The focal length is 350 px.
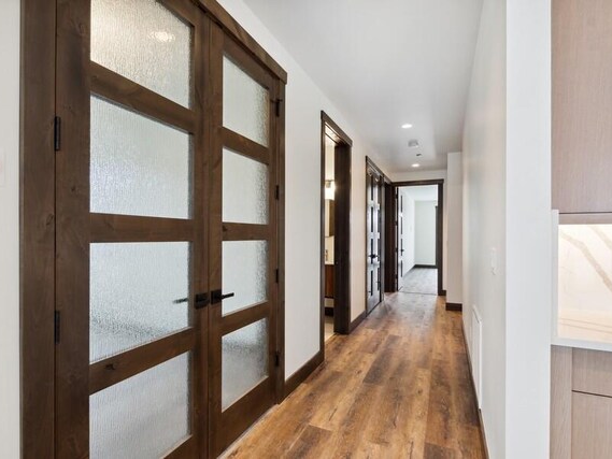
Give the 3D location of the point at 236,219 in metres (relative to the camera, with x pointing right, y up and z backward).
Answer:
(-0.42, 0.06, -2.08)

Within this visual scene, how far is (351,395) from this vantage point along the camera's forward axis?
271 cm

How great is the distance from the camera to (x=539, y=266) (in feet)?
4.47

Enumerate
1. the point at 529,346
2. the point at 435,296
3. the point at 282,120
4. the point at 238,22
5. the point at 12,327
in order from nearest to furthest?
1. the point at 12,327
2. the point at 529,346
3. the point at 238,22
4. the point at 282,120
5. the point at 435,296

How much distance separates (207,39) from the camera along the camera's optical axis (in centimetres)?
179

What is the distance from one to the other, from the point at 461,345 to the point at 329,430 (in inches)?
90.5

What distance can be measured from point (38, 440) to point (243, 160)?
5.30 ft

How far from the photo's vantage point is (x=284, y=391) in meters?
2.60

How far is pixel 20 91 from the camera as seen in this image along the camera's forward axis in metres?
1.00

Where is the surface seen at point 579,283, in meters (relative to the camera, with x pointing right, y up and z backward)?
(1.22, -0.24, -1.60)

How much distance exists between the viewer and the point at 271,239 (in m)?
2.44

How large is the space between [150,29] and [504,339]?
1.98 m

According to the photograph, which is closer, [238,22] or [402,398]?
[238,22]

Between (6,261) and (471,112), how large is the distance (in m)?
3.31

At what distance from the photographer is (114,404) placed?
4.43ft

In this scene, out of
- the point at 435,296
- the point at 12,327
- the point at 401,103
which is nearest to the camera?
the point at 12,327

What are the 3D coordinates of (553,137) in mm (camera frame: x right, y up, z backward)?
(979, 367, -1424)

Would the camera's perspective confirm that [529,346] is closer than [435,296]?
Yes

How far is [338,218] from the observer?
13.9 feet

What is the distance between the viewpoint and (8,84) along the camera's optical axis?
972 mm

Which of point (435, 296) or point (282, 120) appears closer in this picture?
point (282, 120)

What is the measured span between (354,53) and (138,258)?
217cm

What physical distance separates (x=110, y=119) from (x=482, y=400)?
2.53 meters
